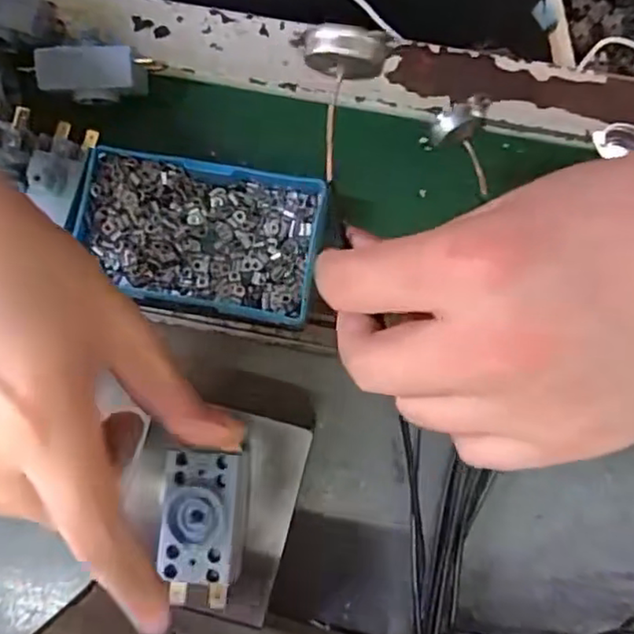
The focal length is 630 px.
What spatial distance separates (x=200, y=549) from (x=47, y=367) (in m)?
0.093

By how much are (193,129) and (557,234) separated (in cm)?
22.5

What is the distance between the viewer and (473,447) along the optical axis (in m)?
0.190

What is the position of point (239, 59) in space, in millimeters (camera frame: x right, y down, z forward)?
(-40, -133, 325)

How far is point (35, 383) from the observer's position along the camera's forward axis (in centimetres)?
17.4

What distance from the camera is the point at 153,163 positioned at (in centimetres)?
30.4

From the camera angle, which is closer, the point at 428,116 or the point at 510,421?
the point at 510,421

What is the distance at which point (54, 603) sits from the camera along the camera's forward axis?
277 mm

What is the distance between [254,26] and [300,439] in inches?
8.42

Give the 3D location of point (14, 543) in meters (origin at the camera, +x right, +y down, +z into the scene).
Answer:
(-0.135, 0.101, 0.280)

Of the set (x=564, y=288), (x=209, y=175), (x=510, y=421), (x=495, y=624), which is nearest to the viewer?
(x=564, y=288)

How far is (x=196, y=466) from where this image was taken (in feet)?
0.775

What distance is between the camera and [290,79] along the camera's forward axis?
0.323m

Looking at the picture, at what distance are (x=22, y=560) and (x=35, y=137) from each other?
0.197 metres

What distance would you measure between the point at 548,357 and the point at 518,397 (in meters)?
0.015

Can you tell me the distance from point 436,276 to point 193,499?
12.9 cm

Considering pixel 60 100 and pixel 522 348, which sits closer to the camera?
pixel 522 348

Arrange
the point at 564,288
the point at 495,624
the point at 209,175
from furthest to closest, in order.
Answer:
the point at 209,175 > the point at 495,624 > the point at 564,288

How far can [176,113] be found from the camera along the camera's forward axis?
0.321 m

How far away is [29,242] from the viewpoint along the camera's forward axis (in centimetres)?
19.5

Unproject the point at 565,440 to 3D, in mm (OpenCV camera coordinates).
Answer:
(67, 34, 170)

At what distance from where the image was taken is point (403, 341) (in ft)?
0.589

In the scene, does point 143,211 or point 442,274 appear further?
point 143,211
